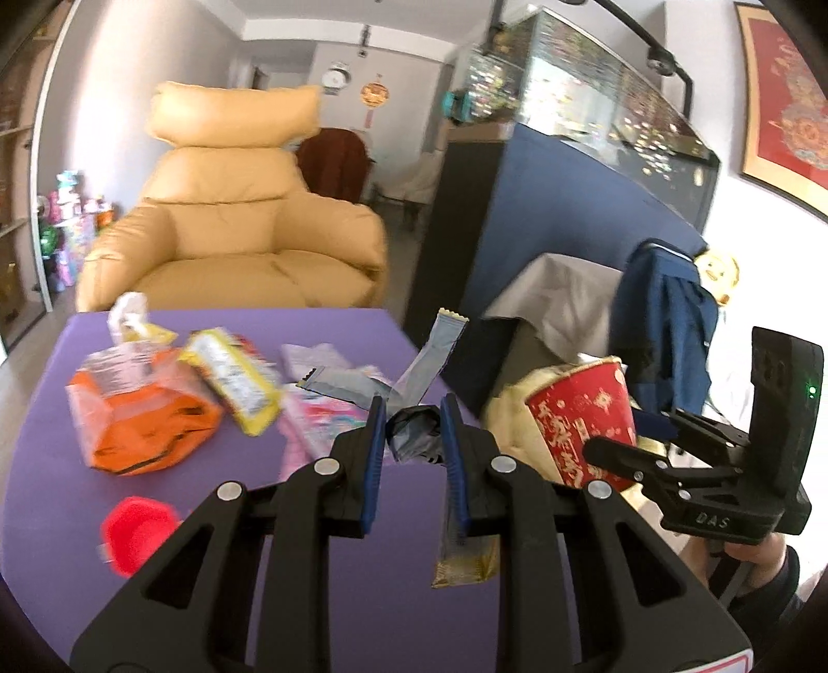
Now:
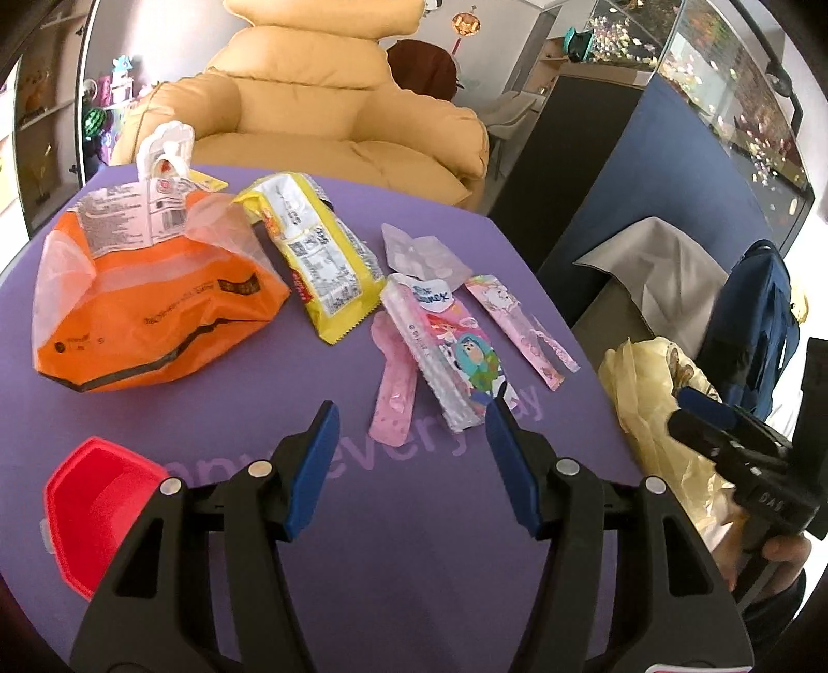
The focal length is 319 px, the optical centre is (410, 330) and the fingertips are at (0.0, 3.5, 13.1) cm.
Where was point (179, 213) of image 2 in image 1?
[148, 365]
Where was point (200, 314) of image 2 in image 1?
[175, 429]
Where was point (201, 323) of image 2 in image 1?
[176, 434]
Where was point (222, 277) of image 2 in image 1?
[183, 406]
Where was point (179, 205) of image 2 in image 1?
[147, 359]
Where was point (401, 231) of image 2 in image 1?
[299, 346]
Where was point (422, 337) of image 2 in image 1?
[303, 424]
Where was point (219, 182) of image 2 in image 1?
[169, 333]
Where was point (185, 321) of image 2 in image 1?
[167, 434]
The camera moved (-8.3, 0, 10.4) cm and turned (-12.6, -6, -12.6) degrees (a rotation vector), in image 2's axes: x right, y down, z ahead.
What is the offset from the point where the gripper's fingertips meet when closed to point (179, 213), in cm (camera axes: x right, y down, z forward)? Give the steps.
Match in image 1: (148, 365)
Lens distortion: too large to triangulate
Depth ≈ 14.8 cm
Right of the camera ≈ -14.2 cm
Down from the camera ≈ -7.2 cm
Offset = (right, down, depth) - fingertips = (-14.2, -7.2, 14.8) - (0.0, 3.5, 13.1) = (-14.2, -10.7, 1.7) cm
Between the fingers? no
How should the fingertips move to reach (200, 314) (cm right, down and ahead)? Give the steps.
Match in image 1: (175, 429)
Lens distortion: too large to triangulate
Depth ≈ 12.3 cm
Right of the camera ≈ -9.7 cm
Down from the camera ≈ -0.7 cm
Offset = (right, down, depth) - fingertips = (-9.7, -0.7, 12.3) - (0.0, 3.5, 13.1) = (-9.7, -4.2, -0.8) cm
Between the fingers? no
